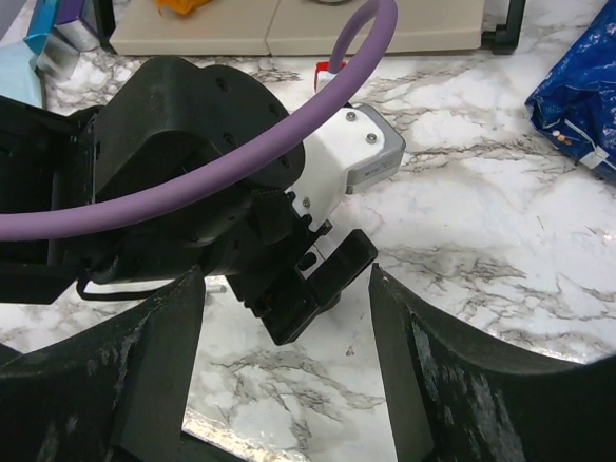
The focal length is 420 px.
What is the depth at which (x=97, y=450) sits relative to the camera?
0.243 feet

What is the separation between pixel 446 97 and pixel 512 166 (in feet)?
0.317

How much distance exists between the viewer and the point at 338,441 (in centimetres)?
32.5

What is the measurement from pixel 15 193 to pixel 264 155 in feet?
0.350

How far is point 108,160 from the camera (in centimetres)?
15.2

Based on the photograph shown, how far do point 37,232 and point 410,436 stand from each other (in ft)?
0.363

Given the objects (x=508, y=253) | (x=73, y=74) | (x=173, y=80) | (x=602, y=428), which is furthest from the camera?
(x=73, y=74)

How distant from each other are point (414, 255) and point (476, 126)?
0.141 m

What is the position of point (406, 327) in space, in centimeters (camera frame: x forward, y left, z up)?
(10.0, -2.4, -2.3)

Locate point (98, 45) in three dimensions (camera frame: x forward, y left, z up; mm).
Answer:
(586, 303, 268)

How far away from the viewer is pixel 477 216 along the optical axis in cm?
36.1

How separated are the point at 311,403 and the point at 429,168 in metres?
0.234

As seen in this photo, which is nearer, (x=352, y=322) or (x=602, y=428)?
(x=602, y=428)

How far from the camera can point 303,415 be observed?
33.8 cm

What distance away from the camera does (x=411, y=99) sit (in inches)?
16.55

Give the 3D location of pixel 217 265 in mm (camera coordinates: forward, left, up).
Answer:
(232, 51, -19)

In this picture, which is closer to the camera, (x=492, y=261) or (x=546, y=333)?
(x=546, y=333)

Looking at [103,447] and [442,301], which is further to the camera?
[442,301]

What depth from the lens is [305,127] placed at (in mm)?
112

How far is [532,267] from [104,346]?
1.099ft

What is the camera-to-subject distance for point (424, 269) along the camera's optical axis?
14.02 inches

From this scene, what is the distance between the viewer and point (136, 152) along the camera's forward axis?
0.454 ft

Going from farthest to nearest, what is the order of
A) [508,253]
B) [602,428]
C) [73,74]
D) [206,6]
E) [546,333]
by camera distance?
[73,74], [206,6], [508,253], [546,333], [602,428]
